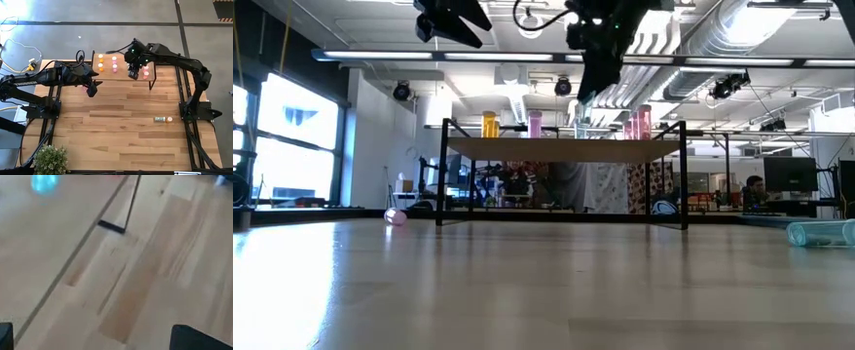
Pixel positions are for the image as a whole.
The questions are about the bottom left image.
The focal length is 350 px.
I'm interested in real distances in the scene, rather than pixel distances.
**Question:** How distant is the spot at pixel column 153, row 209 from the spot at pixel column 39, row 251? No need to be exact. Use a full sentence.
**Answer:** Measured in 3D, the distance from the spot at pixel column 39, row 251 to the spot at pixel column 153, row 209 is 312 mm.

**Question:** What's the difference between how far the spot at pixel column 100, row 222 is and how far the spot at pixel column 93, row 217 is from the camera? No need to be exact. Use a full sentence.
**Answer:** The difference in camera distance, the spot at pixel column 100, row 222 minus the spot at pixel column 93, row 217, is 203 mm.

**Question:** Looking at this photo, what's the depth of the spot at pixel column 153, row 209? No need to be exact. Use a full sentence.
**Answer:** Along the camera's viewing axis, the spot at pixel column 153, row 209 is 577 mm out.

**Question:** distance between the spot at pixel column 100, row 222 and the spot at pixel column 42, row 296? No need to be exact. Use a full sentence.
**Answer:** The spot at pixel column 42, row 296 lies at a distance from the spot at pixel column 100, row 222 of about 281 mm.

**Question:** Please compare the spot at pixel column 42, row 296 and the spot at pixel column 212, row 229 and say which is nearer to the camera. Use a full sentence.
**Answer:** The spot at pixel column 42, row 296 and the spot at pixel column 212, row 229 differ in depth, and the closer of them is the spot at pixel column 42, row 296.

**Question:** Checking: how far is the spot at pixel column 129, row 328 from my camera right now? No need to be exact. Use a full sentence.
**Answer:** Looking through the camera, the spot at pixel column 129, row 328 is about 435 mm away.

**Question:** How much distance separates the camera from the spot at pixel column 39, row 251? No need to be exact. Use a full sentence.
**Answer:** The picture puts the spot at pixel column 39, row 251 at a depth of 300 mm.

